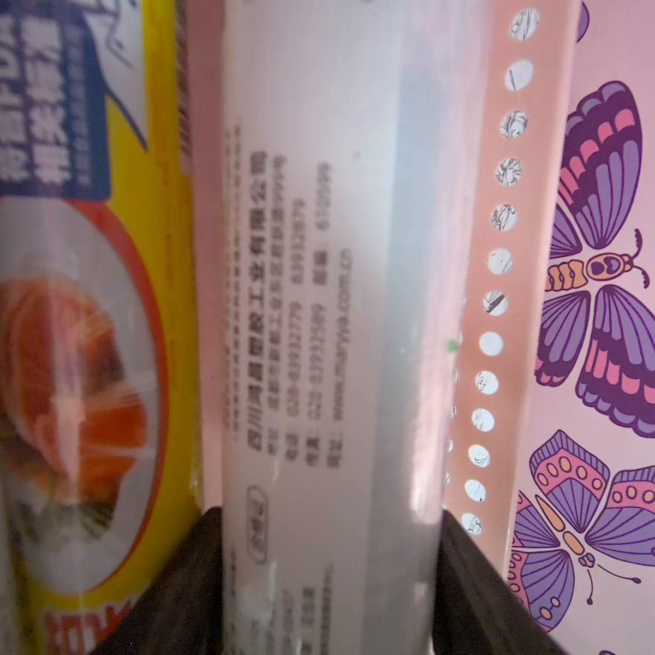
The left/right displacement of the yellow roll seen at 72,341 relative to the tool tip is 44 millimetres left.
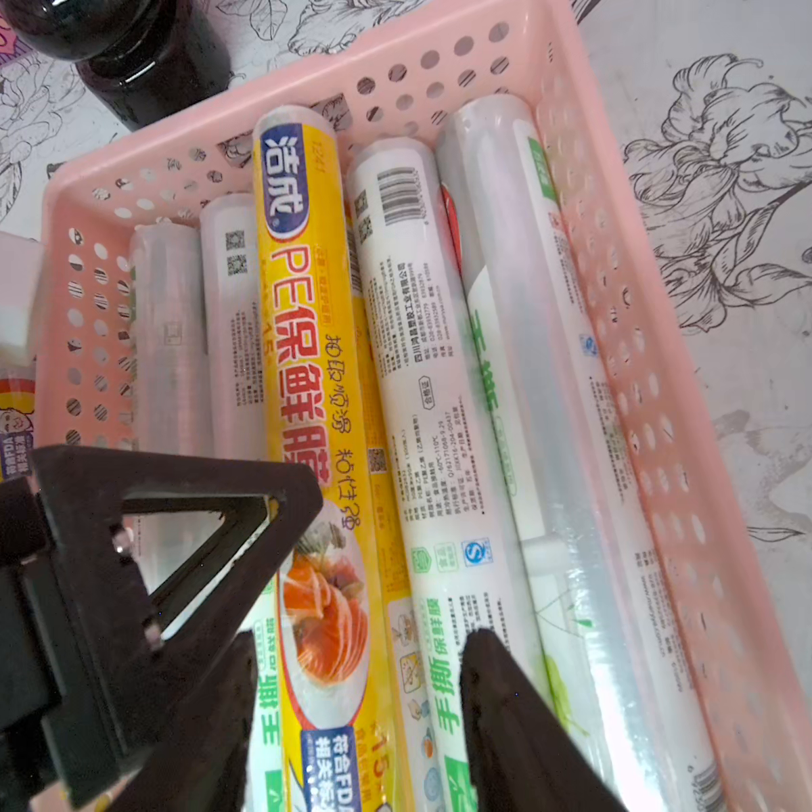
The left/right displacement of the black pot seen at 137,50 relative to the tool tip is 140 millimetres left.
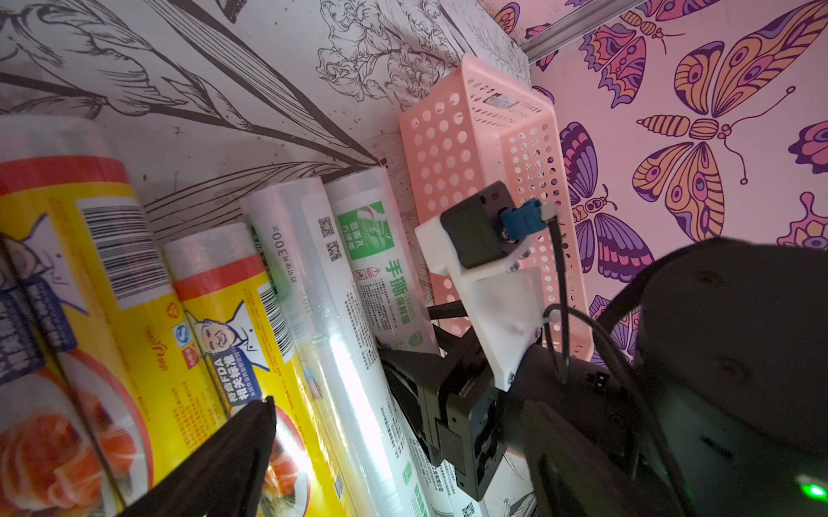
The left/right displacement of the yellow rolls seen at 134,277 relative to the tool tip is 103 millimetres left.
